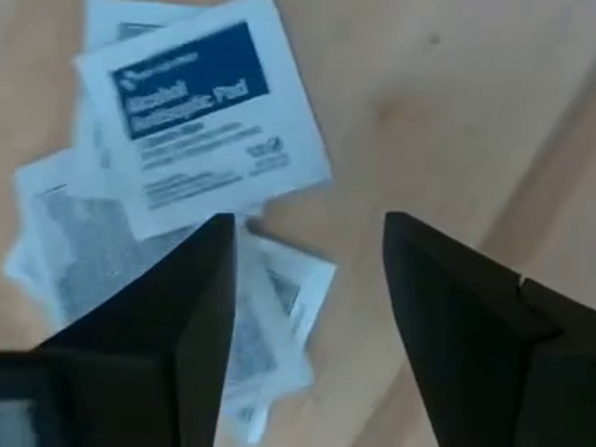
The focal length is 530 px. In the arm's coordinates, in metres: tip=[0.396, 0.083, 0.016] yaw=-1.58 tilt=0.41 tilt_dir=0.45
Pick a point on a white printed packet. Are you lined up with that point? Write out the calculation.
White printed packet: at (120, 18)
Where the gripper would land: (331, 232)
Offset right in the picture ≈ -0.052 m
Offset up in the picture ≈ 0.054 m
Picture right, in the arm's axes = (cos(yaw), sin(yaw)) = (cos(-1.58), sin(-1.58)) = (-0.009, -1.000)
Picture up, in the arm's axes = (-sin(yaw), cos(yaw)) = (1.000, -0.009)
Move = offset right × picture right + offset up × picture up = -0.052 × (-0.009, -1.000) + 0.054 × (1.000, -0.009) = (0.054, 0.052) m
Target = tip + move = (0.396, 0.083) + (0.054, 0.052) = (0.450, 0.135) m
Distance to move = √(0.054² + 0.052²) = 0.075 m
Lined up (within 0.02 m)? 0.075 ≥ 0.02, so no
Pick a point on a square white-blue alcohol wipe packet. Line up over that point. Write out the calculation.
Square white-blue alcohol wipe packet: at (194, 86)
Where the gripper would land: (331, 232)
Offset right in the picture ≈ -0.033 m
Offset up in the picture ≈ 0.036 m
Picture right, in the arm's axes = (cos(yaw), sin(yaw)) = (cos(-1.58), sin(-1.58)) = (-0.009, -1.000)
Picture up, in the arm's axes = (-sin(yaw), cos(yaw)) = (1.000, -0.009)
Move = offset right × picture right + offset up × picture up = -0.033 × (-0.009, -1.000) + 0.036 × (1.000, -0.009) = (0.036, 0.033) m
Target = tip + move = (0.396, 0.083) + (0.036, 0.033) = (0.432, 0.116) m
Distance to move = √(0.036² + 0.033²) = 0.049 m
Lined up before the move (within 0.02 m)? 0.049 ≥ 0.02, so no
